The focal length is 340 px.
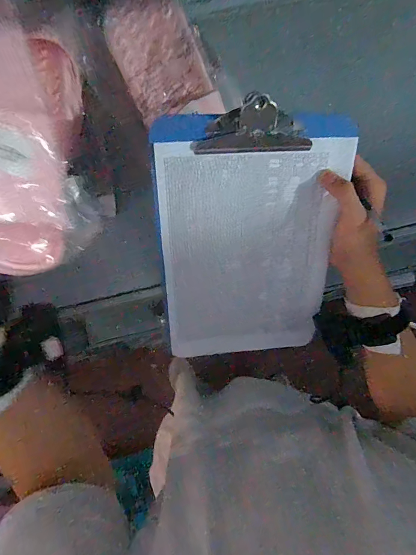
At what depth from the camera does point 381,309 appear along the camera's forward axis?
0.401 m

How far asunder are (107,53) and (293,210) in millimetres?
313

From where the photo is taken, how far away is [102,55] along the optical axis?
1.433 ft

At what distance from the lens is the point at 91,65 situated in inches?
17.02

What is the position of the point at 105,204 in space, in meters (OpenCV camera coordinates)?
(-0.133, -0.094, 0.441)

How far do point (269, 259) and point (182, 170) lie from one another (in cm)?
15.4

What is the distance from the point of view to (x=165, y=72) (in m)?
0.433

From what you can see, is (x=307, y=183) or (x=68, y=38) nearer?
(x=307, y=183)

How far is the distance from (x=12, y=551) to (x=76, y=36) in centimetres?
54.3

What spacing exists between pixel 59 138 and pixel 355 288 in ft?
1.311

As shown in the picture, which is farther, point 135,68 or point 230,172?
point 135,68

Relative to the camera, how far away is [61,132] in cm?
40.7

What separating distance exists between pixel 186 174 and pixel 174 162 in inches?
0.72

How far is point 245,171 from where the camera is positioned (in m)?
0.366

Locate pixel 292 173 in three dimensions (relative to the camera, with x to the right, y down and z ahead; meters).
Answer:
(0.091, -0.112, 0.369)

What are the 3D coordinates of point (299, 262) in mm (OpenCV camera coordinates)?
(114, -19, 426)

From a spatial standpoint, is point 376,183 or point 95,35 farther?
point 95,35

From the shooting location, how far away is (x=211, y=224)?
397mm

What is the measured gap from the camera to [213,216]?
1.283 ft

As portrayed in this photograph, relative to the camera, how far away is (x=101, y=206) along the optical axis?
43.8 cm

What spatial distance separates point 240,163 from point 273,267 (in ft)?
0.454
